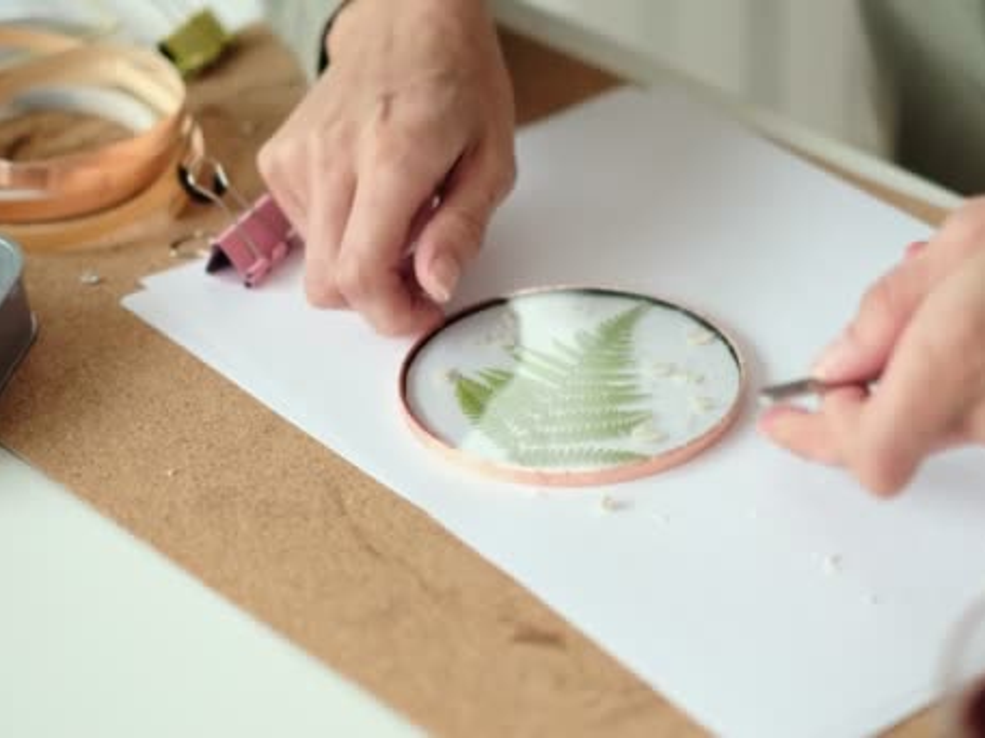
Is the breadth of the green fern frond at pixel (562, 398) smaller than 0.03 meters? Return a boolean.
False

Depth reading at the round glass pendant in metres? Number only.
0.809

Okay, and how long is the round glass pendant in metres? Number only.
0.105

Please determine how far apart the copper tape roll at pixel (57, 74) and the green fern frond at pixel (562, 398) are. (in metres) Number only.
0.276

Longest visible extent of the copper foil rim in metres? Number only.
0.100

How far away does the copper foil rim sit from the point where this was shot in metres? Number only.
0.773

